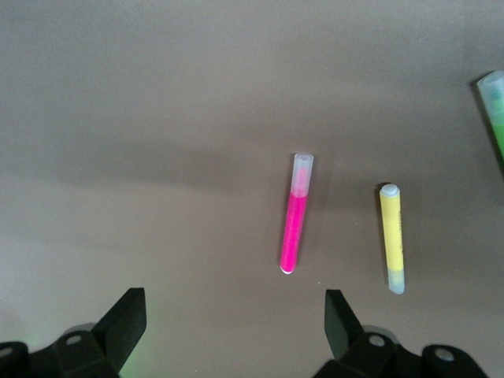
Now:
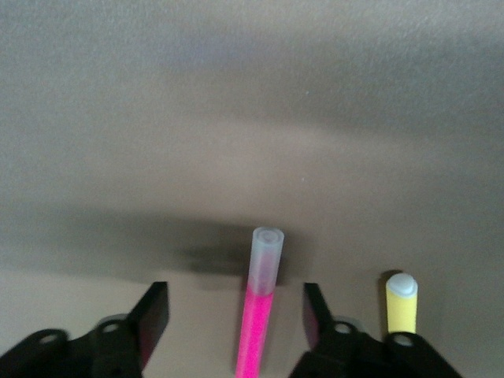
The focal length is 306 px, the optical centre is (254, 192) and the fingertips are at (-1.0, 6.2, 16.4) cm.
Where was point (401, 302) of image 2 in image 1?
[389, 201]
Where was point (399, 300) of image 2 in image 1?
[388, 200]
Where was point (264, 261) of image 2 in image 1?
[302, 174]
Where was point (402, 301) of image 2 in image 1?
[390, 200]
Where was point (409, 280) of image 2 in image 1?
[394, 187]
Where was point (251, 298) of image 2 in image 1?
[293, 199]
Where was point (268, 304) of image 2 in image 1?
[304, 203]
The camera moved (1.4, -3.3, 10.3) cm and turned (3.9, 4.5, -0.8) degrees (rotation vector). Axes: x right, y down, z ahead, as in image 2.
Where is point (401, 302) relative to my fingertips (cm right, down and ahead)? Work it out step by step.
In image 1: (389, 201)
Lens distortion: small
Without the rotation = (389, 201) rotated by (-3.9, -4.5, 0.8) degrees = (361, 223)
Parallax in y = 223 - 302 = -79 px
Pixels from centre = 223 - 192 = 31 px
Depth = (focal length × move down - pixels from centre × move ahead) / parallax = (306 × (-3.3) - 31 × 10.3) / (-79) = (-1009.8 - 319.3) / (-79) = -1329.1 / (-79) = 16.8 cm
Right of the camera = (x - centre x) × depth / focal length = (401 - 254) × 16.8 / 306 = 8.1 cm
Down from the camera = (y - centre y) × depth / focal length = (302 - 192) × 16.8 / 306 = 6.0 cm
Offset = (right, down, depth) - fingertips = (8.1, 6.0, 16.8) - (-1.0, 6.2, 16.4) = (9.1, -0.2, 0.4) cm
Between the fingers? no
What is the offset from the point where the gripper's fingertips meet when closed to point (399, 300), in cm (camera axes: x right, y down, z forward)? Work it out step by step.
In image 1: (388, 200)
Lens distortion: small
Without the rotation = (388, 200) rotated by (-3.9, -4.5, 0.8) degrees = (360, 222)
Parallax in y = 222 - 300 = -78 px
Pixels from centre = 222 - 192 = 30 px
Depth = (focal length × move down - pixels from centre × move ahead) / parallax = (306 × (-3.3) - 30 × 10.3) / (-78) = (-1009.8 - 309) / (-78) = -1318.8 / (-78) = 16.9 cm
Right of the camera = (x - centre x) × depth / focal length = (399 - 254) × 16.9 / 306 = 8.0 cm
Down from the camera = (y - centre y) × depth / focal length = (300 - 192) × 16.9 / 306 = 6.0 cm
Offset = (right, down, depth) - fingertips = (8.0, 6.0, 16.9) - (-1.0, 6.2, 16.4) = (9.0, -0.2, 0.5) cm
Between the fingers? no
